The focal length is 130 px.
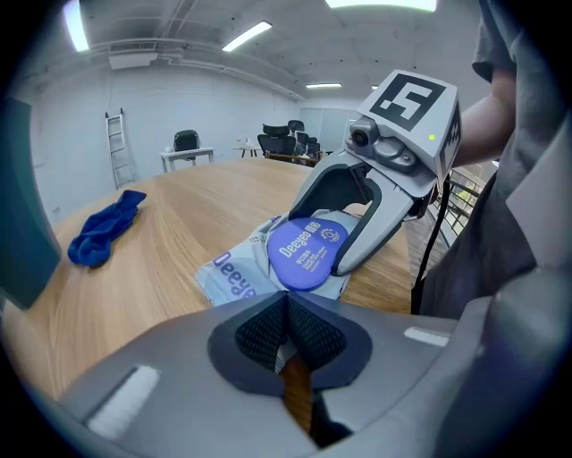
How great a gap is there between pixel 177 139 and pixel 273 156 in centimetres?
122.2

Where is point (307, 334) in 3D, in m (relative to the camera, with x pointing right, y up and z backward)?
(0.014, -0.068, -0.069)

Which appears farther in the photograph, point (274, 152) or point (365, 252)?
point (274, 152)

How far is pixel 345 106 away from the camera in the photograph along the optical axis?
3.774m

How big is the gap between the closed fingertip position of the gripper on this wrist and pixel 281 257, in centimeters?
2.7

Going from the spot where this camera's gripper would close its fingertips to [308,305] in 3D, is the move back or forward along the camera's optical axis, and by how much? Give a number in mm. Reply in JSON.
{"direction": "back", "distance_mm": 33}

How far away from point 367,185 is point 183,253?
0.676 ft

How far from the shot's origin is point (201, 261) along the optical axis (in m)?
0.128

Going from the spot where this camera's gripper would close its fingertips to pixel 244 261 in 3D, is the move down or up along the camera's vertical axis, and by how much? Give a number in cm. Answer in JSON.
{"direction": "up", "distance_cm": 2.3}

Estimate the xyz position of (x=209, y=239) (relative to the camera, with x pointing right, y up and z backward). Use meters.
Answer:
(-0.096, -0.019, -0.157)

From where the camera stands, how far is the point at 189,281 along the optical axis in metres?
0.107

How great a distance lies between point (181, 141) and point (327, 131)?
17.027ft

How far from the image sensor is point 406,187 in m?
0.083

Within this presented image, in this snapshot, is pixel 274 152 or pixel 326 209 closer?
pixel 326 209

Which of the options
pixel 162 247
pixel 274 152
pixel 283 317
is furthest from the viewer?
pixel 274 152

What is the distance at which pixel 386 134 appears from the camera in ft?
0.286

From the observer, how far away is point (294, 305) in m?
0.088

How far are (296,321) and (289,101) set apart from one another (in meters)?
6.515

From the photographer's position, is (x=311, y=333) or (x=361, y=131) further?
(x=361, y=131)

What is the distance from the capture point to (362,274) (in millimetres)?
132

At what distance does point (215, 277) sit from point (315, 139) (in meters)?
3.861

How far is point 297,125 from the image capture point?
76.24 inches

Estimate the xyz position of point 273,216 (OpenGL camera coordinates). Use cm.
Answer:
(-1.9, 1.2, -21.4)

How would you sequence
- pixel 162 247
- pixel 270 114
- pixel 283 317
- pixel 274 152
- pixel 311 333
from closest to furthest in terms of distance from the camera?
1. pixel 311 333
2. pixel 283 317
3. pixel 162 247
4. pixel 274 152
5. pixel 270 114

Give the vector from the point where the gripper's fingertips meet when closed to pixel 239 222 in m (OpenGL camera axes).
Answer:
(-0.075, 0.057, -0.085)

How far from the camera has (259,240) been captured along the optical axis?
0.407 feet

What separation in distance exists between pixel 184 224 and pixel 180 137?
1.799 m
